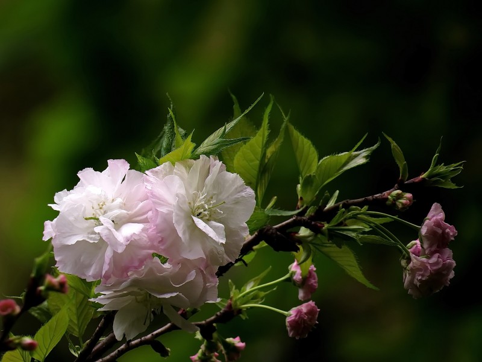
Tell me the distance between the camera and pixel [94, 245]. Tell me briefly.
Estimated at 355 millimeters.
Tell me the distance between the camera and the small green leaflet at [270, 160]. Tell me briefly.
Estimated at 416 millimeters.
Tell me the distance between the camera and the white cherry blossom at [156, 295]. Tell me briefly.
Estimated at 354 millimeters.
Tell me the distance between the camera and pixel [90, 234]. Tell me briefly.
Estimated at 356 millimeters.
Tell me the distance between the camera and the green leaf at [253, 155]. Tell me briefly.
Estimated at 409 millimeters.
